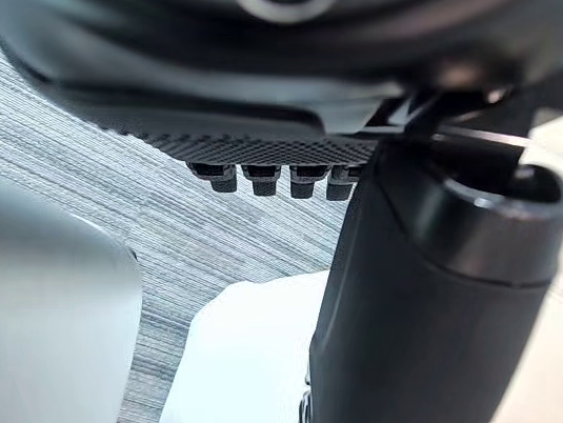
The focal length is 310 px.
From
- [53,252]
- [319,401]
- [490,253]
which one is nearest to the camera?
[490,253]

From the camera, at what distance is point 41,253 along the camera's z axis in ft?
0.30

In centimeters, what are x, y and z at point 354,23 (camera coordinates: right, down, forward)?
(0.9, -2.4, 4.2)

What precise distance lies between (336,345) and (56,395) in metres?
0.09

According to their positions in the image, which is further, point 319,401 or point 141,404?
point 141,404

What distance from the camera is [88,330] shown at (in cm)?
10.3

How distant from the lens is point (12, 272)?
87 millimetres

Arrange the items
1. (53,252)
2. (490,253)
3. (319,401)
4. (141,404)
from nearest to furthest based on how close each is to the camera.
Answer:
(490,253)
(319,401)
(53,252)
(141,404)

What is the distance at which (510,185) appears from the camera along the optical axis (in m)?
0.05

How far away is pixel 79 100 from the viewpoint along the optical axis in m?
0.06

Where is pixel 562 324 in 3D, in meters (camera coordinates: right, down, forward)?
(0.307, 0.123, 0.323)

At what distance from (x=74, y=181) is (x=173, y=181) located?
0.507ft

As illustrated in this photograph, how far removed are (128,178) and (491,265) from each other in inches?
24.02

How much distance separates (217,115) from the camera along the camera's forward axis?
56 millimetres

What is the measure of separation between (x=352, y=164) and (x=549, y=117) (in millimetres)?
40

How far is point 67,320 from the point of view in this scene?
0.319ft

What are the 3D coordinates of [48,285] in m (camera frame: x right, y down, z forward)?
(-0.070, 0.022, 0.094)

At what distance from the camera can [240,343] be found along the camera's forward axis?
1.338 feet

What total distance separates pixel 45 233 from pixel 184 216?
20.23 inches

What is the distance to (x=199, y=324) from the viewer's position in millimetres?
535

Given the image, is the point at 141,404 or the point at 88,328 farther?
the point at 141,404

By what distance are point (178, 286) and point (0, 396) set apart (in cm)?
50.4
